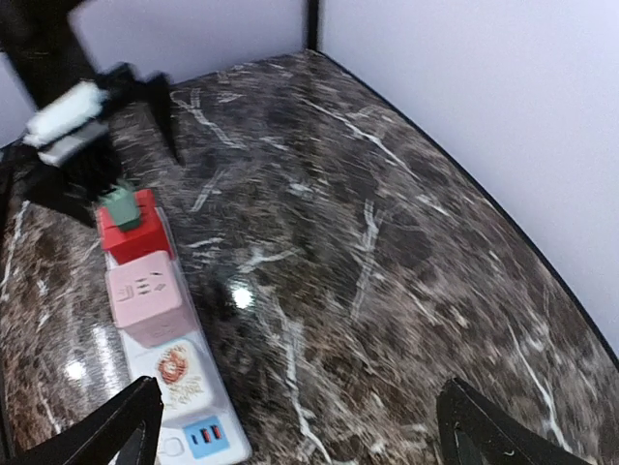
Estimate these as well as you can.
Hit the white power strip sideways toward the nearest side edge of the frame. Which way is that, right or left?
Answer: Left
If the wrist turned the camera toward the red cube located at (128, 246), would it be turning left or right?
Answer: Left
If the camera image were accidentally flipped horizontally twice, which side of the gripper would the pink cube located at (151, 310) be on, right or left?
Answer: Left
